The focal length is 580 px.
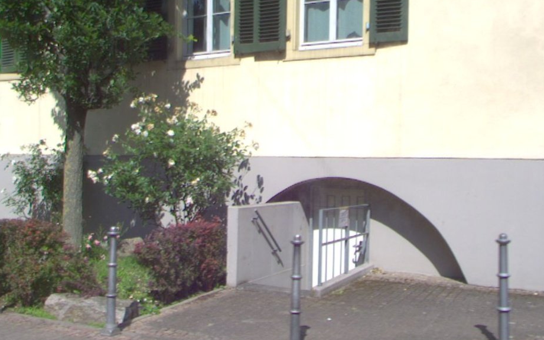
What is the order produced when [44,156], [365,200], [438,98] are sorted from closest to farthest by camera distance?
[438,98] → [365,200] → [44,156]

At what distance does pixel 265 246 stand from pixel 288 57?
2586 millimetres

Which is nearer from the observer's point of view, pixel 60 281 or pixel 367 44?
pixel 60 281

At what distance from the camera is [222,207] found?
866 centimetres

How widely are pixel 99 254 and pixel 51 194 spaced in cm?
201

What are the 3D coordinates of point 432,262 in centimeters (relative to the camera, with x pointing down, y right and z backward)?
(118, 212, -767)

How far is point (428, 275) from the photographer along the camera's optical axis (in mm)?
7691

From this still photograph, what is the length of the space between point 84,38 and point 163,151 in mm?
1678

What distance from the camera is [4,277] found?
7121 millimetres

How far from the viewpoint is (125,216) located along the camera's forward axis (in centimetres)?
957

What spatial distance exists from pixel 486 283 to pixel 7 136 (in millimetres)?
8728

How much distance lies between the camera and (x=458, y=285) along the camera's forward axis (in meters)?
7.14

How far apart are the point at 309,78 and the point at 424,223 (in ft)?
8.02

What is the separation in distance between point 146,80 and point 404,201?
4.53 meters

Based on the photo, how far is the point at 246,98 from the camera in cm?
848

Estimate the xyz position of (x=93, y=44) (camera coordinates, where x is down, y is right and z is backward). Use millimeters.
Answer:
(-1465, -2187, -7103)

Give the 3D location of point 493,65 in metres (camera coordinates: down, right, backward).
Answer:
(-1.20, 2.66, -6.96)

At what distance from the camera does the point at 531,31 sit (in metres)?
6.76

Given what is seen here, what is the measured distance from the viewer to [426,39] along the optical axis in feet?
23.9

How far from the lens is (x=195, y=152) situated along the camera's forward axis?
6.92 metres

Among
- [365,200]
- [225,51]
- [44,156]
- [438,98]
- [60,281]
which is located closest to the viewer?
[60,281]

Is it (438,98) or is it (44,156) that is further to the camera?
(44,156)

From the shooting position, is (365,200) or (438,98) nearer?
(438,98)
